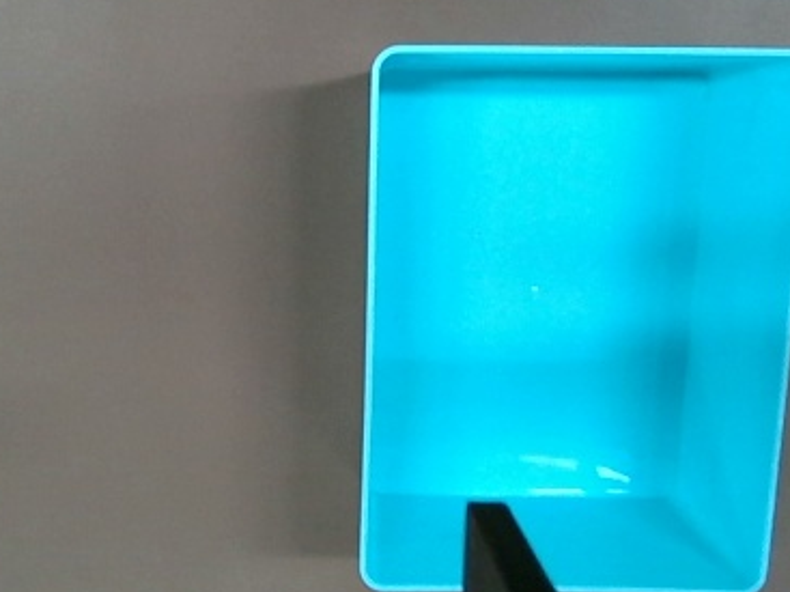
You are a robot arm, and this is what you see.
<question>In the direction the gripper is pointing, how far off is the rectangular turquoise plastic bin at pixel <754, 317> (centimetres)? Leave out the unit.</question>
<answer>32.4</answer>
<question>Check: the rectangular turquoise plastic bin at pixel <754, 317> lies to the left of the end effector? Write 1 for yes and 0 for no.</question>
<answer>0</answer>
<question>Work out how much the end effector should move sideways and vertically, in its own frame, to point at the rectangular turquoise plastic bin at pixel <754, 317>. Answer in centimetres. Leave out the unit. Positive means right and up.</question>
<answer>(29.5, -4.1)</answer>
